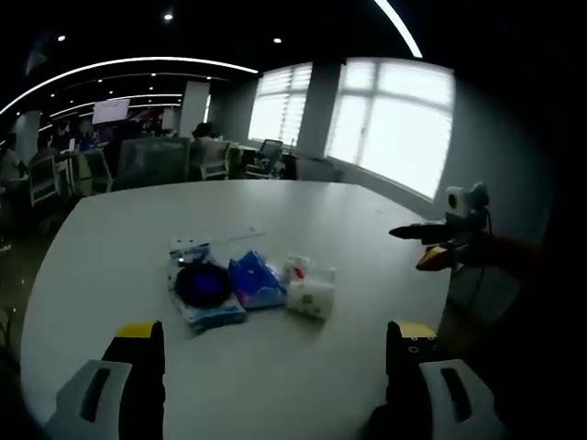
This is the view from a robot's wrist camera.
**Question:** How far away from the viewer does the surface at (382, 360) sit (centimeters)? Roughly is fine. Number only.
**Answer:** 26

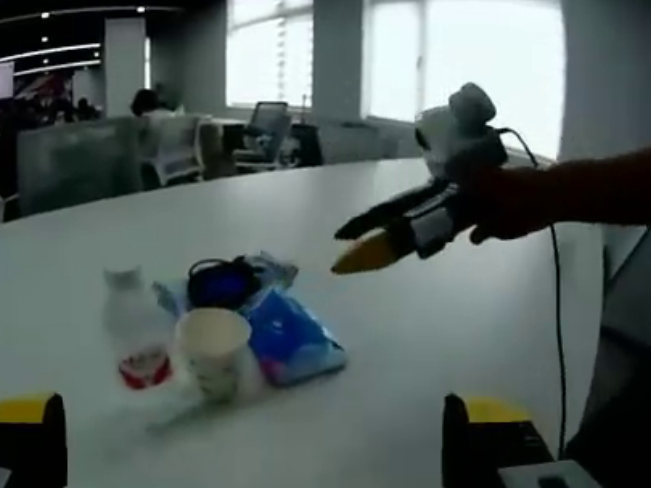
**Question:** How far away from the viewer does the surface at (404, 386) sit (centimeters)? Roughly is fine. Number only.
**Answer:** 36

